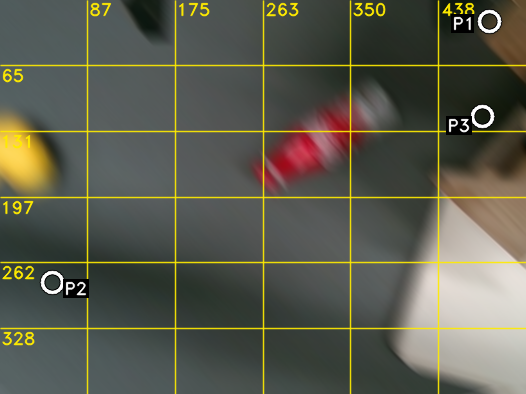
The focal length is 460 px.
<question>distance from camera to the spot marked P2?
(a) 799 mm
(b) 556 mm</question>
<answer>b</answer>
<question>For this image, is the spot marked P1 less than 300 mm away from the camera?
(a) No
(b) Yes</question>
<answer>a</answer>
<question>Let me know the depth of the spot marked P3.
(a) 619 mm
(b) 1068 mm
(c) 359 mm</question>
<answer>a</answer>
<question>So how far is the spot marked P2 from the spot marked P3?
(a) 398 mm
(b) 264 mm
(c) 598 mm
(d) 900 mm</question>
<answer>c</answer>
